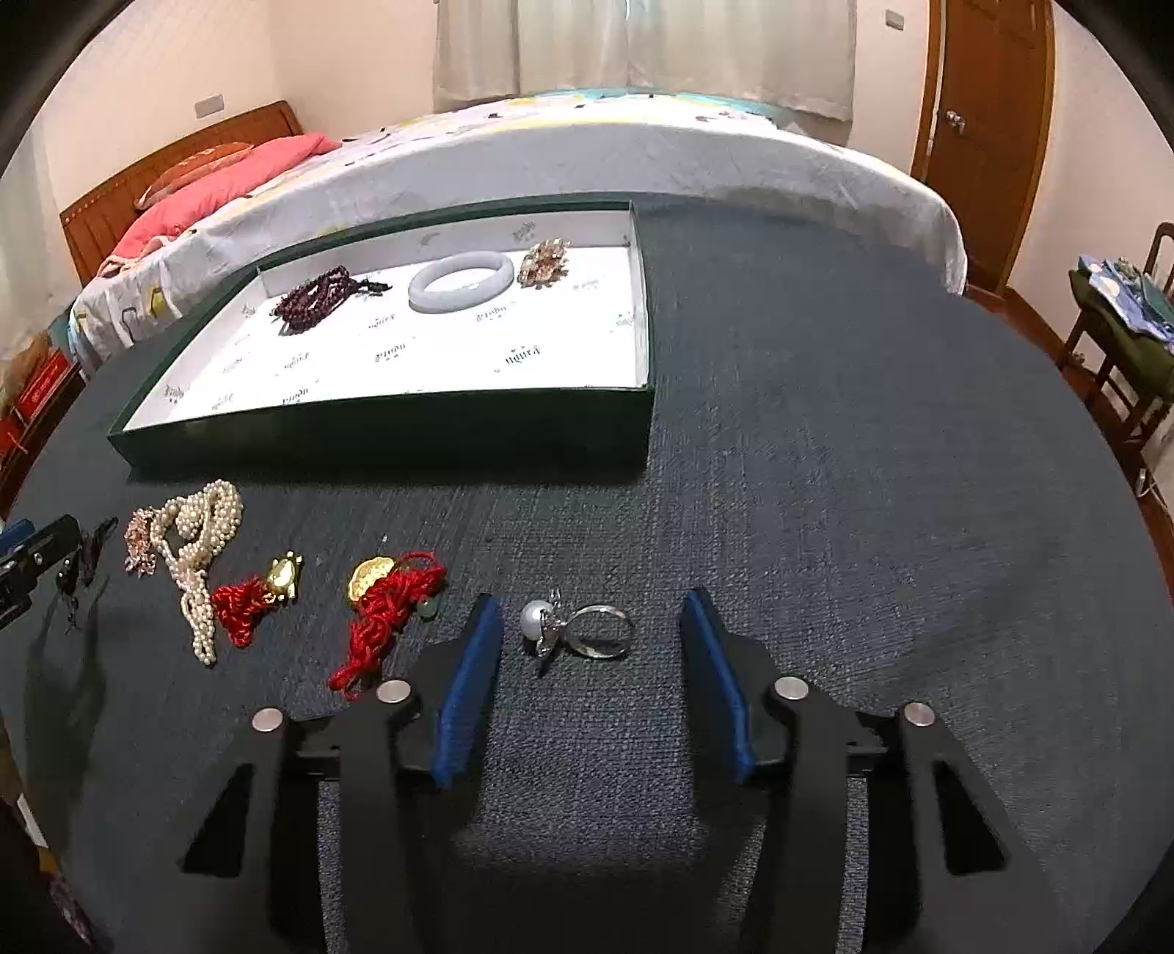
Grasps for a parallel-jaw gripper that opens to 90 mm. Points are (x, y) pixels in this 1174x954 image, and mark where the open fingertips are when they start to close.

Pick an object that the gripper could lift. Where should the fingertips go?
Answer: [[517, 601], [583, 656]]

